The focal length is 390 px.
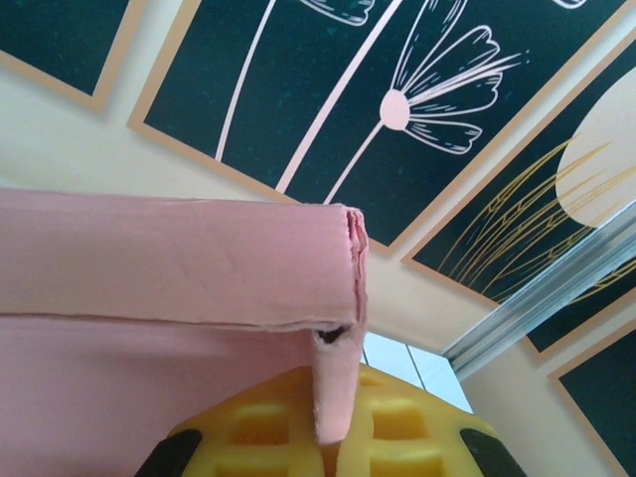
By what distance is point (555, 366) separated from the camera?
0.558 metres

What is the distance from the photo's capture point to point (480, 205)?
479 mm

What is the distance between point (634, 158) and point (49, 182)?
25.50 inches

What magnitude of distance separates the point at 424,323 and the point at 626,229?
0.996 ft

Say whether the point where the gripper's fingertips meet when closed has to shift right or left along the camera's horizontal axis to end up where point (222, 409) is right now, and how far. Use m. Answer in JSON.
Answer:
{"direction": "left", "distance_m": 0.019}

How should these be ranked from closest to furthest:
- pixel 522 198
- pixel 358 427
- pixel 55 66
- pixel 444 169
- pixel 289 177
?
pixel 358 427, pixel 55 66, pixel 289 177, pixel 444 169, pixel 522 198

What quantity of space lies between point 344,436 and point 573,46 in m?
0.449

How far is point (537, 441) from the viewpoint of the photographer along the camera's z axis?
1.752 feet

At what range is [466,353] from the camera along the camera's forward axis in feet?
2.138

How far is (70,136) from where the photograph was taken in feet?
1.121

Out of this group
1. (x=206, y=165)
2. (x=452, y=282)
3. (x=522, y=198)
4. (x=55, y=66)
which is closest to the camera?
(x=55, y=66)

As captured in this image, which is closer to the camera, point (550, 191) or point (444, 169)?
point (444, 169)

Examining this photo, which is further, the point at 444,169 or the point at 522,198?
the point at 522,198

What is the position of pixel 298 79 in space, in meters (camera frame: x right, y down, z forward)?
(-0.017, -0.145, 0.347)

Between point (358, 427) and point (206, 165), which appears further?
point (206, 165)

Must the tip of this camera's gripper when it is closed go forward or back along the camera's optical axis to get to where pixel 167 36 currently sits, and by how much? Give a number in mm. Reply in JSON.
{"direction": "forward", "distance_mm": 215}

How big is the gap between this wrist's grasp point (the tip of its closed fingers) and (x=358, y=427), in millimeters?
30

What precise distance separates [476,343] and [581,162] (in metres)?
0.321

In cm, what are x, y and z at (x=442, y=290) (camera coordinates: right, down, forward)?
(18.1, 7.0, 56.9)

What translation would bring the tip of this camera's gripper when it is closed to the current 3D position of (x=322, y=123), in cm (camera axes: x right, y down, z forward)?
(0.3, -14.9, 28.5)

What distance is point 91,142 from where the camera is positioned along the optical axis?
0.349m

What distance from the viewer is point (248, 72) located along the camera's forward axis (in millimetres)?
336

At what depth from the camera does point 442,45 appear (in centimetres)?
34.9

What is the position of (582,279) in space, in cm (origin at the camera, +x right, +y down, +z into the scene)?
(38.1, 5.3, 55.9)

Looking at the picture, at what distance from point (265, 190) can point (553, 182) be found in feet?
1.145

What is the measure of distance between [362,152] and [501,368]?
1.430 ft

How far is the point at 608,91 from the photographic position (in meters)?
0.410
